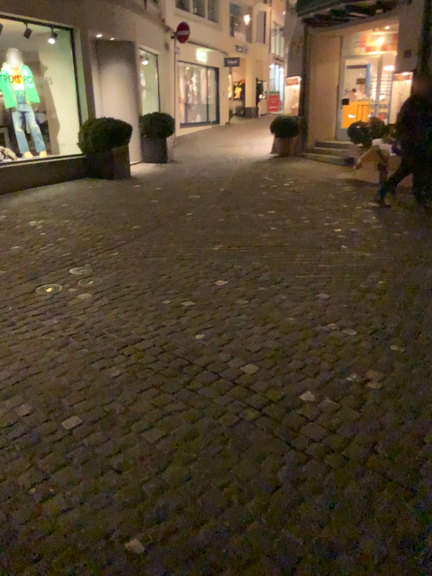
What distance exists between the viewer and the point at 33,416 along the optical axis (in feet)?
7.31

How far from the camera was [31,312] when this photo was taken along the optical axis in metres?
3.39

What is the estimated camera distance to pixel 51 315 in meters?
3.34

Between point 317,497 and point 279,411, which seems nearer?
point 317,497

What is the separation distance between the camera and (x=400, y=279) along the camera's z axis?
3.95m

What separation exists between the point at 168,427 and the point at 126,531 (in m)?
0.57

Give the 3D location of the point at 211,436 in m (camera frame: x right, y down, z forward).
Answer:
(-0.02, 0.68, 2.08)

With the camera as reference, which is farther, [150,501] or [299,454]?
[299,454]

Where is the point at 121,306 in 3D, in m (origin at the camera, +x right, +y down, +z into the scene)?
(-0.68, 0.18, 3.47)

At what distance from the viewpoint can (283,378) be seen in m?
2.52

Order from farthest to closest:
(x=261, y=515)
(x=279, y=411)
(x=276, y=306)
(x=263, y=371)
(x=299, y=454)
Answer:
(x=276, y=306)
(x=263, y=371)
(x=279, y=411)
(x=299, y=454)
(x=261, y=515)

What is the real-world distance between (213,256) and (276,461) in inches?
112

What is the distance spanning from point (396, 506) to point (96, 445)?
47.3 inches

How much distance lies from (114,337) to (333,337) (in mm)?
1368

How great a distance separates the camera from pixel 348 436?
2.08 metres

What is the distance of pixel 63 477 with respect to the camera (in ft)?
6.05

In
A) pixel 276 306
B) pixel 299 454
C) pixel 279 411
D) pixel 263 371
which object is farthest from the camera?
pixel 276 306

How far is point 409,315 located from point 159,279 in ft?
6.45

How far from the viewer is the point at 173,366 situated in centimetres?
264

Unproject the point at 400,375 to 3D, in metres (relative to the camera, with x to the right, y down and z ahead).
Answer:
(0.99, 0.50, 2.55)

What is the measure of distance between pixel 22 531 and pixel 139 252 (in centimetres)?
335

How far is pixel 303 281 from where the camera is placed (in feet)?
12.9

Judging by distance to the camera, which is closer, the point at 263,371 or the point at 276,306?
the point at 263,371
